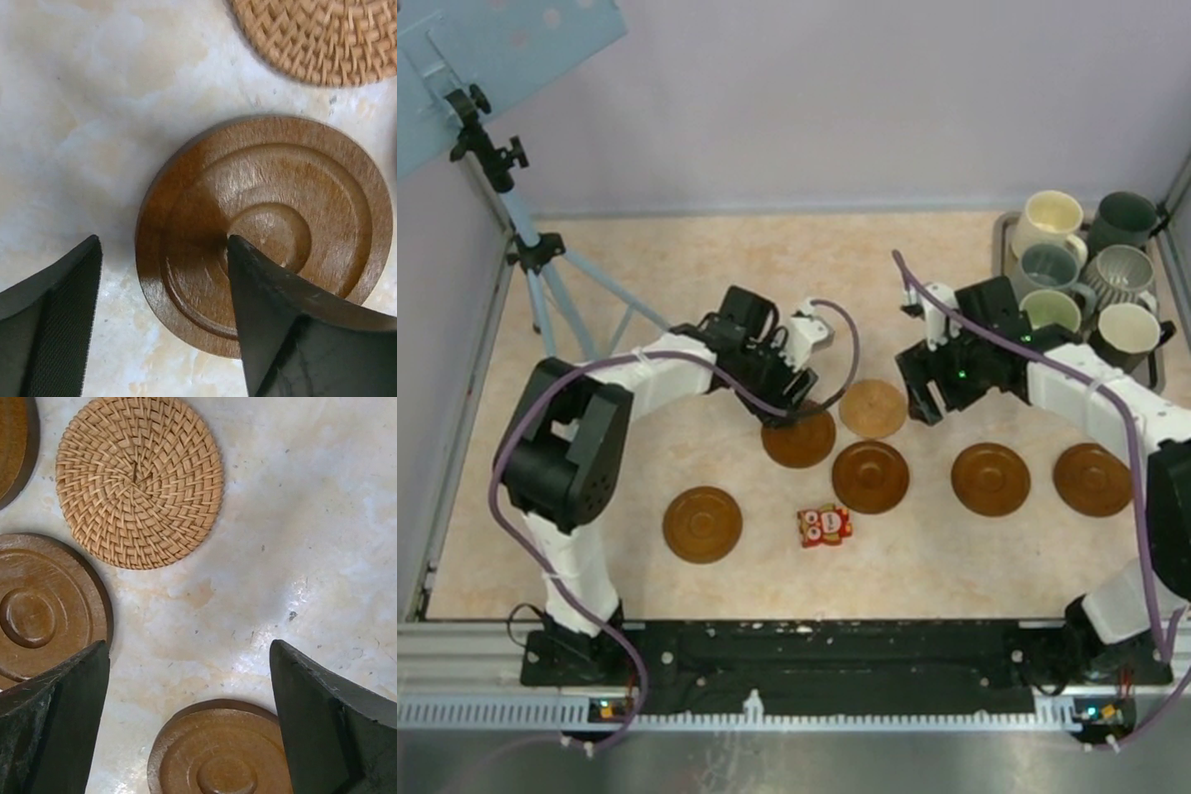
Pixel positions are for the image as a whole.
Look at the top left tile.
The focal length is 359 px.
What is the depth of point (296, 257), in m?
0.157
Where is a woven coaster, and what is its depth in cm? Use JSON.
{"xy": [347, 34], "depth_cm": 13.4}
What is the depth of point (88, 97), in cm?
13.7
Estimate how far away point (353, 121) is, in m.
0.149
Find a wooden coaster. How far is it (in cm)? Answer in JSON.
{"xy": [297, 207], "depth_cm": 14.9}
